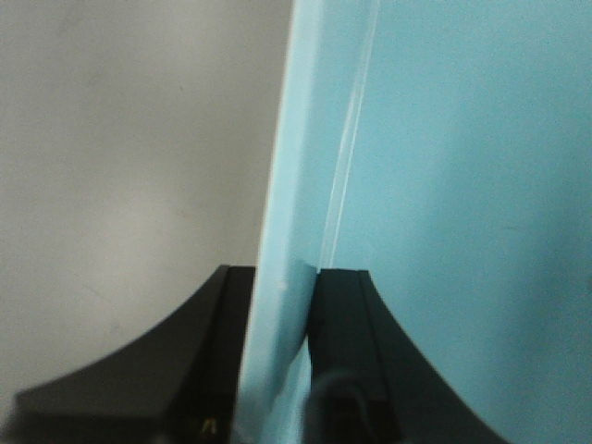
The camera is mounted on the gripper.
### The spot at x=364, y=349 and the spot at x=402, y=210: which one is nearer to the camera?
The spot at x=364, y=349

### am i right that the spot at x=330, y=265 is further from camera than the spot at x=126, y=388
Yes

### At what distance from the camera does the spot at x=388, y=70 appear?
22.8 cm

### If I'm looking through this camera, how far away is the spot at x=583, y=271?
19.7 cm

